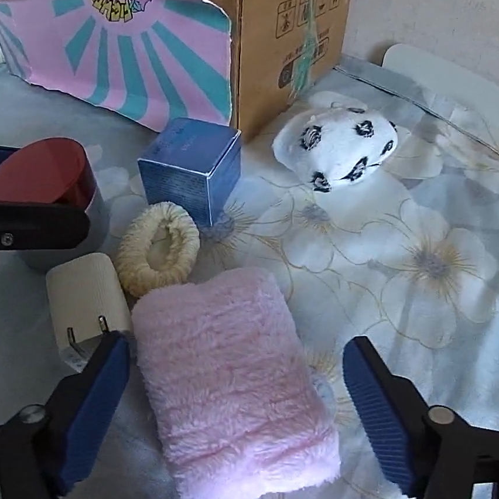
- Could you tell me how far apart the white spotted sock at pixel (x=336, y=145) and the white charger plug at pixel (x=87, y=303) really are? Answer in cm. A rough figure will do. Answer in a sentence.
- The white charger plug at pixel (x=87, y=303) lies at a distance from the white spotted sock at pixel (x=336, y=145) of about 13 centimetres.
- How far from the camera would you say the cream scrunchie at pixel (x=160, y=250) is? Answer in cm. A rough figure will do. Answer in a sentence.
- The distance from the camera to the cream scrunchie at pixel (x=160, y=250) is 16 centimetres.
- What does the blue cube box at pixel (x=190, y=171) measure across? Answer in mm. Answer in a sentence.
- Measured across, the blue cube box at pixel (x=190, y=171) comes to 46 millimetres.
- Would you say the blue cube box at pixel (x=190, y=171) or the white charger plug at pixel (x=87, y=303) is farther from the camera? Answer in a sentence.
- Looking at the blue cube box at pixel (x=190, y=171) and the white charger plug at pixel (x=87, y=303), the one further back is the blue cube box.
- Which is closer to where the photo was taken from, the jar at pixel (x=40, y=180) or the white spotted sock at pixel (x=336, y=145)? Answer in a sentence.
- Measured from the camera, the closer of the jar at pixel (x=40, y=180) and the white spotted sock at pixel (x=336, y=145) is the jar.
